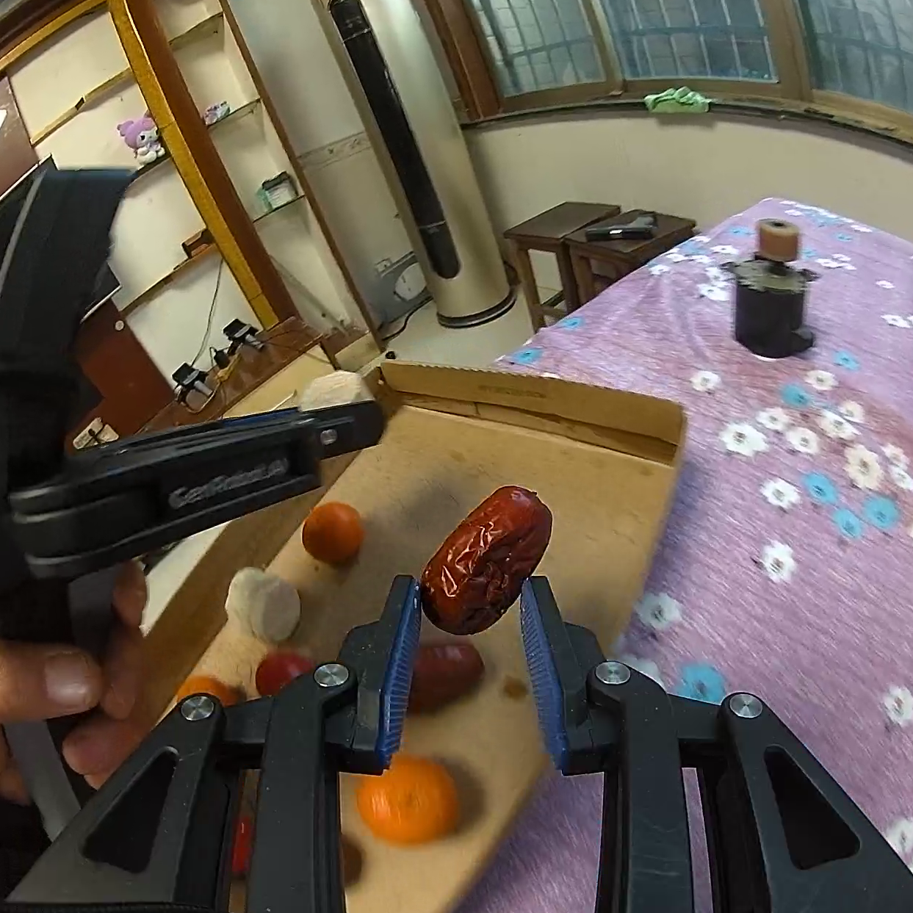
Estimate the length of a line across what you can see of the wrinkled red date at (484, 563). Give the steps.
Actual size ≈ 4.5 cm
Opposite edges: (436, 626), (538, 496)
Size in the image = √((538 − 436)² + (626 − 496)²) = 165 px
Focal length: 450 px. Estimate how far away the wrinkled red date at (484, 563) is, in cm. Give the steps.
Depth = focal length × actual size / size in the image = 450 × 4.5 / 165 = 12.3 cm
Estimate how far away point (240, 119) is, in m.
1.221
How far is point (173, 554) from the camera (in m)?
1.483
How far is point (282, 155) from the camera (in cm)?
135.5
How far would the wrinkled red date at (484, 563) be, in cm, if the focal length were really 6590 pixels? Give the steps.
Depth = focal length × actual size / size in the image = 6590 × 4.5 / 165 = 179.7 cm
